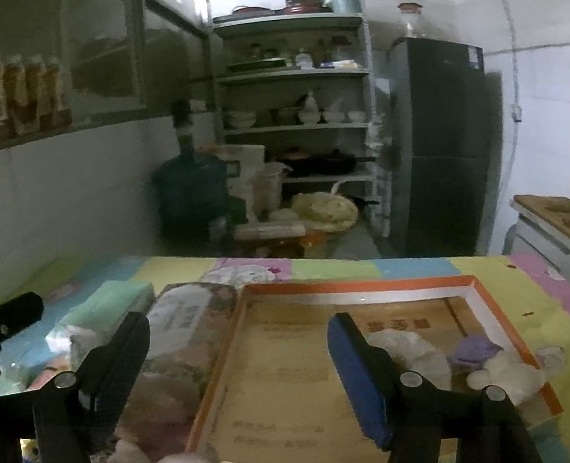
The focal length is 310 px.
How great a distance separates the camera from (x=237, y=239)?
1085 mm

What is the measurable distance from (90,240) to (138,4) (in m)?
1.031

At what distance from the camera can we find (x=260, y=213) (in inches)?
60.04

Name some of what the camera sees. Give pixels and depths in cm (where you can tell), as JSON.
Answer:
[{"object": "blue water jug", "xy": [192, 192]}, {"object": "white floral cloth", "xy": [419, 354], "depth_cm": 24.7}, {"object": "purple cloth", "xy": [475, 350], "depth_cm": 23.0}, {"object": "orange-rimmed cardboard tray", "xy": [354, 287], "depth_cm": 35.8}, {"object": "floral tissue pack", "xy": [187, 319], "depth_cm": 26.2}, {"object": "dark fridge", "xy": [445, 147], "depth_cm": 168.6}]

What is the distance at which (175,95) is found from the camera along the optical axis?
1445 mm

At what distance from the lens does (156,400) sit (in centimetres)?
18.7

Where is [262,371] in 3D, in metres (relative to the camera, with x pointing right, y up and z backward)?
(-0.018, -0.132, -0.271)

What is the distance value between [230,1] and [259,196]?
1.640 metres

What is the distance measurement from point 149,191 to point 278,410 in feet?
3.099

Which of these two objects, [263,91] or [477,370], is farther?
[263,91]

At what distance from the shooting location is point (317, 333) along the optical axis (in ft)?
1.047

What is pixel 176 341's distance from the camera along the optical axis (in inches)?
9.26

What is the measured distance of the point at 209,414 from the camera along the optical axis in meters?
0.205

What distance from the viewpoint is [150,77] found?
1151 millimetres

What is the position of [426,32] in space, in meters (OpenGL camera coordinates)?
(1.119, 1.467, -1.809)

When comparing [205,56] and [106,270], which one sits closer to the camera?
[106,270]

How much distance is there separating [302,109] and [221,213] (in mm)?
1113
